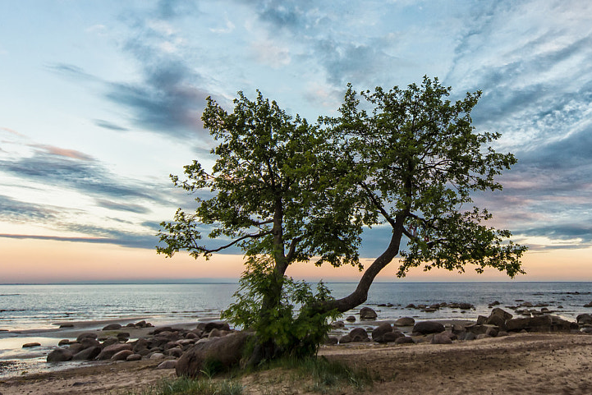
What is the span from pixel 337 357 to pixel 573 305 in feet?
175

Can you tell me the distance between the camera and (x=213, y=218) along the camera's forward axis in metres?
17.9

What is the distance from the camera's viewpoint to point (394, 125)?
15788mm

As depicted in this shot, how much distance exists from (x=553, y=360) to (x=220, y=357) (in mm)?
10810

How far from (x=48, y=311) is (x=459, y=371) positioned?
61.8 metres

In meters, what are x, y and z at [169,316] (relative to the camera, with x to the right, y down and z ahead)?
(-12.05, 11.69, 59.59)

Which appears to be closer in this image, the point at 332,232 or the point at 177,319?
the point at 332,232

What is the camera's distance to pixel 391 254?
16751mm

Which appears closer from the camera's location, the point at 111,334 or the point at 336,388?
the point at 336,388

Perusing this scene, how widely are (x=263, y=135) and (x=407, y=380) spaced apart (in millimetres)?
8523

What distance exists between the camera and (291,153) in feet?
56.6

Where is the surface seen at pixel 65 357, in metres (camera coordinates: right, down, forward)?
(-10.48, 7.28, 29.01)

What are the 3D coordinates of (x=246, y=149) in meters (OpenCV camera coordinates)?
(-1.46, -1.68, 17.71)

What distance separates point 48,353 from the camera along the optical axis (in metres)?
31.6

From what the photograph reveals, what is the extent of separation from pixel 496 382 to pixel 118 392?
10.4 metres

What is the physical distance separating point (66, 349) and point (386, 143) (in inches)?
875

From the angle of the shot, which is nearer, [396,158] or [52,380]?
[396,158]

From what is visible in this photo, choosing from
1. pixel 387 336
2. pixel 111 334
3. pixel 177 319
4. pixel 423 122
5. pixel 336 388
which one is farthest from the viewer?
pixel 177 319

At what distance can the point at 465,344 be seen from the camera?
25908 mm

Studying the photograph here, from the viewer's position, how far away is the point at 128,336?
38.5m

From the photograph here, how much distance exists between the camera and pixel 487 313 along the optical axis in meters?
50.3

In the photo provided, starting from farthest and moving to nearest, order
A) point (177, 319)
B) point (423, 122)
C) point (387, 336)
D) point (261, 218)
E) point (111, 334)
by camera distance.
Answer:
point (177, 319) > point (111, 334) > point (387, 336) > point (261, 218) > point (423, 122)

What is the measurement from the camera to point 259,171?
1792cm
